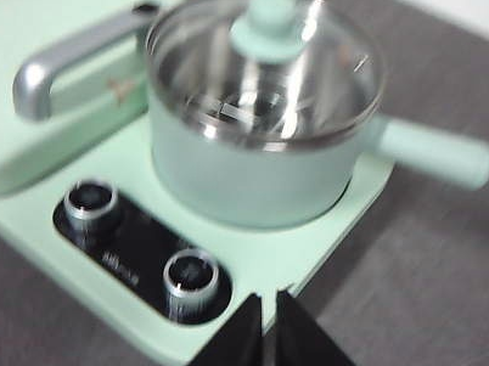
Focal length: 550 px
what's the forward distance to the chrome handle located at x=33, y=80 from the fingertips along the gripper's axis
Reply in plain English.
In the gripper's forward direction, the gap from the tips to the chrome handle located at x=33, y=80 measures 24.9 cm.
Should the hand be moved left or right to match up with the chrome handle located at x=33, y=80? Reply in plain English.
Compared with the jaws, the chrome handle located at x=33, y=80 is off to the left.
